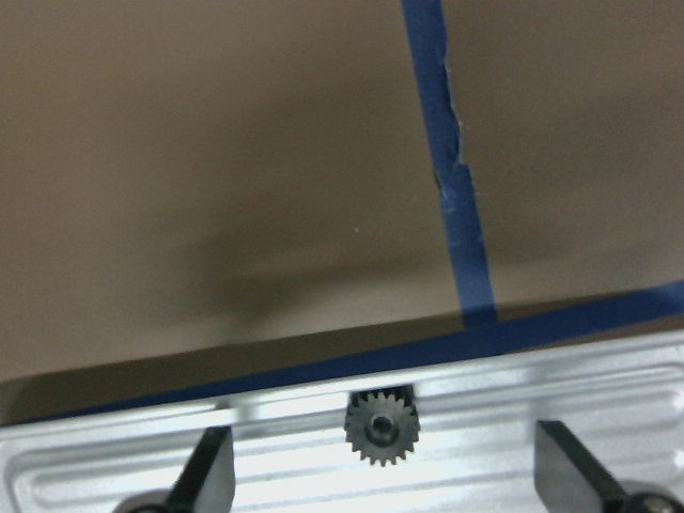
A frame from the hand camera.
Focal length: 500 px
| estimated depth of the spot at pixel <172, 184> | 144 mm. |
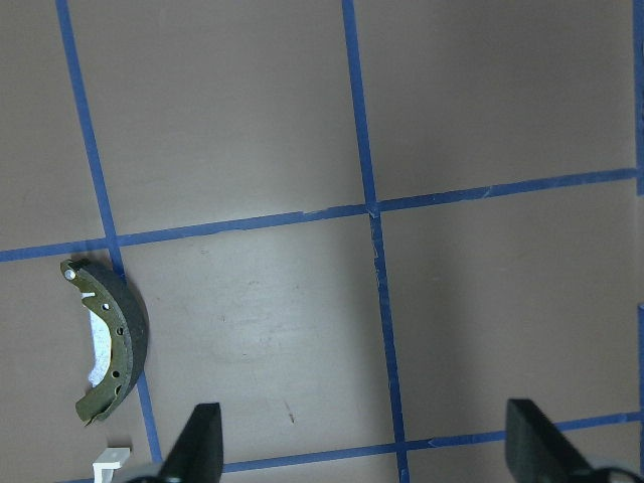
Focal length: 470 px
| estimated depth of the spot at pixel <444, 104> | 408 mm. |
